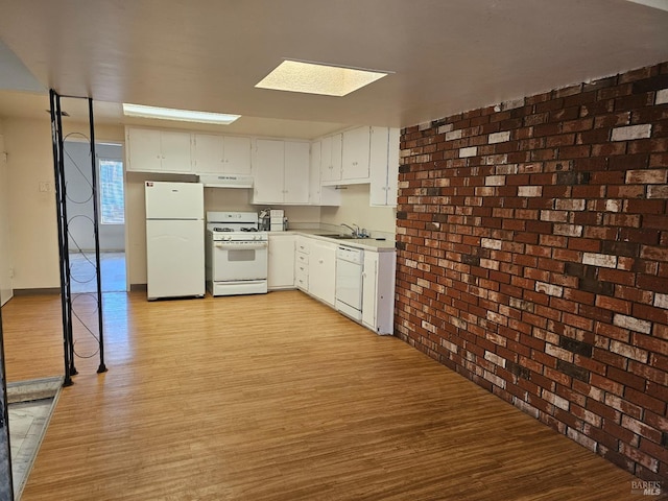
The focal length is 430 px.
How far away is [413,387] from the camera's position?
3221 millimetres

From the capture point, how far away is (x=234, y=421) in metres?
2.68

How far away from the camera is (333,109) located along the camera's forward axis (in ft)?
11.0

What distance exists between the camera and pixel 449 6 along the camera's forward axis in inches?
61.8

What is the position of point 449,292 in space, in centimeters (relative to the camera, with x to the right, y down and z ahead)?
(96, 35, 362)

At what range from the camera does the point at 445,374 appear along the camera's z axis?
11.4 feet

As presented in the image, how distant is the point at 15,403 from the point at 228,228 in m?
3.68

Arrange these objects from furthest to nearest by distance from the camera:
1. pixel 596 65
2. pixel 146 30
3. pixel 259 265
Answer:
pixel 259 265 → pixel 596 65 → pixel 146 30

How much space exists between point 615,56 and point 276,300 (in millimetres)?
4645

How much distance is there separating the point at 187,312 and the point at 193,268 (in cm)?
84

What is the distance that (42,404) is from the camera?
126 inches

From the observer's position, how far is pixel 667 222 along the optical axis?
206 centimetres

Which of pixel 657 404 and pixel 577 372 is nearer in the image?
pixel 657 404

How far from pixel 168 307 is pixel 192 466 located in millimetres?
3455

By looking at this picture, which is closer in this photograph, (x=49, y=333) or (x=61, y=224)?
(x=61, y=224)

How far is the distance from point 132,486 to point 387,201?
3320mm

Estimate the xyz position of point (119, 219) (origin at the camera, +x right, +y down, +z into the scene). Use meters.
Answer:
(-5.21, -0.75, 10.52)

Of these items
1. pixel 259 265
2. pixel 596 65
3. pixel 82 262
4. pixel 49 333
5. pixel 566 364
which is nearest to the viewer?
pixel 596 65

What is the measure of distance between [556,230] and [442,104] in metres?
1.25

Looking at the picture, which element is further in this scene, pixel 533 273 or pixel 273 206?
pixel 273 206

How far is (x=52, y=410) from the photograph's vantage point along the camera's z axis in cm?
274

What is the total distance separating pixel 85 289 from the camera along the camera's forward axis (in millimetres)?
6469

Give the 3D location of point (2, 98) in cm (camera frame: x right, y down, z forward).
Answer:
(-330, -151, 432)
